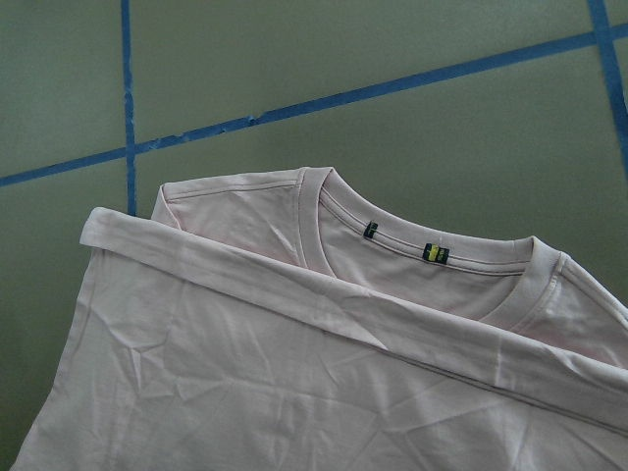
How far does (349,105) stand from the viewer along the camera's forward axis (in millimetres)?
363

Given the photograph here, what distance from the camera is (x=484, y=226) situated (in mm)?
318

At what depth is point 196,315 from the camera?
376 mm

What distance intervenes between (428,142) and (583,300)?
149 millimetres

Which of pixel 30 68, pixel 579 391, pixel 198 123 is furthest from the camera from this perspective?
pixel 30 68

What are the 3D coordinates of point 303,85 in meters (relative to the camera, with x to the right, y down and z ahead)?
(-0.010, -0.123, 0.378)

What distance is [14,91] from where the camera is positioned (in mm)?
483

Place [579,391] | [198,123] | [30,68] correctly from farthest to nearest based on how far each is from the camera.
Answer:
[30,68] > [198,123] > [579,391]

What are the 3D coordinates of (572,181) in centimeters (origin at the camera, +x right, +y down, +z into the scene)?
(17.3, -3.6, 30.4)

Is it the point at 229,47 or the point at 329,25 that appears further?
the point at 229,47

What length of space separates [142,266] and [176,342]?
75mm

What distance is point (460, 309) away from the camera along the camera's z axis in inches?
12.47

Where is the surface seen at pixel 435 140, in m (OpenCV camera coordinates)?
(0.089, -0.069, 0.337)

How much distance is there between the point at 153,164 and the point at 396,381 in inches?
11.02

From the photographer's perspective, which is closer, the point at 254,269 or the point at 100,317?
the point at 254,269

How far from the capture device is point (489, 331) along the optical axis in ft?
1.000

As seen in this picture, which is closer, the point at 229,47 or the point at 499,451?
the point at 499,451

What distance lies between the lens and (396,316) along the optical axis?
32.4 centimetres

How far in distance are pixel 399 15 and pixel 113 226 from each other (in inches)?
12.03

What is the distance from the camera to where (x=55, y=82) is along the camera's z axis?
466 mm

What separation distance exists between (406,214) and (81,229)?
30.2 centimetres

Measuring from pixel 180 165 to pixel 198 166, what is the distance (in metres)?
0.019

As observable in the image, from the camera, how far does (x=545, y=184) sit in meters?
0.310
